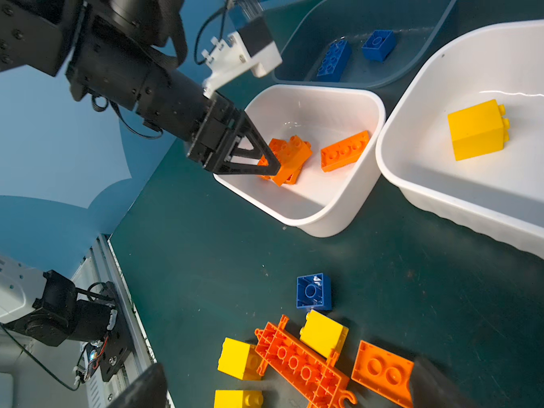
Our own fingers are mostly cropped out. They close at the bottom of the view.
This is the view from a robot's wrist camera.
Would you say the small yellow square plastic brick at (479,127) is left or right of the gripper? right
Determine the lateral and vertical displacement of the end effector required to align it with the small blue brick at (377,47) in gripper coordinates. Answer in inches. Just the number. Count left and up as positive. [-5.5, 4.8]
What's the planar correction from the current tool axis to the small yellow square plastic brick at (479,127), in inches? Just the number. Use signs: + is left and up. [-7.2, 1.9]
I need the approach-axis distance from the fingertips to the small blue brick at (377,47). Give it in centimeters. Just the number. 37.5
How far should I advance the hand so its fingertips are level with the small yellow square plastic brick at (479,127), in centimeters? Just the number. 19.3
